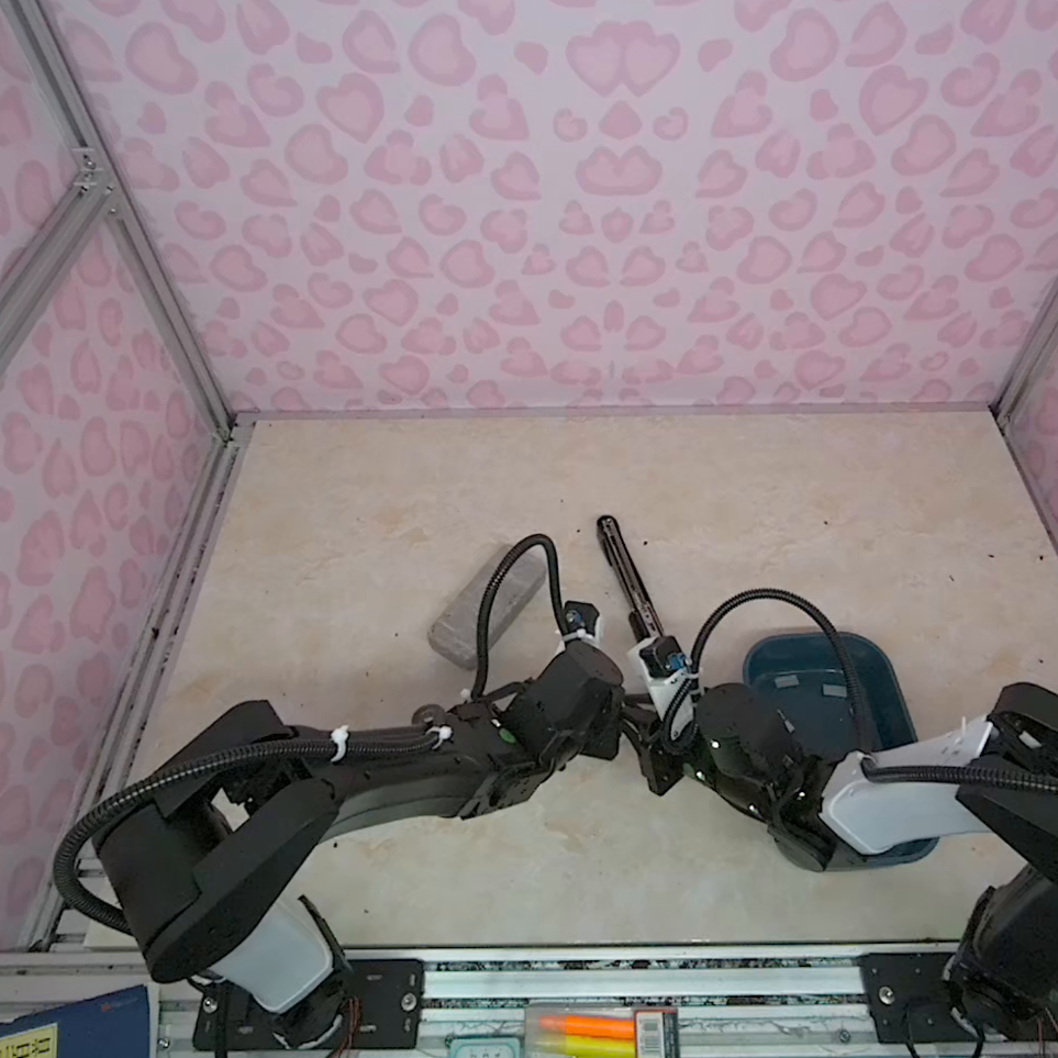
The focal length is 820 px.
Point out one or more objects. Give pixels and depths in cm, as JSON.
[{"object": "aluminium base rail", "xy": [756, 1022], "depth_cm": 73.8}]
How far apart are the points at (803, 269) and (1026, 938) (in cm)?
79.2
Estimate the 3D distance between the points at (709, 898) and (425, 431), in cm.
73.3
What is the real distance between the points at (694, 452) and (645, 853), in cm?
56.2
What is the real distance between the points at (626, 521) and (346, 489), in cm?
39.3
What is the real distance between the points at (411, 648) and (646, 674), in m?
0.335
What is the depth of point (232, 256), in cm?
106.8
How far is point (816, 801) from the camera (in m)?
0.657
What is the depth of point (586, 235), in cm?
105.2
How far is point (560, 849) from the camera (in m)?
0.841
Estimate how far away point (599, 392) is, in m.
1.253
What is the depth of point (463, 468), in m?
1.174
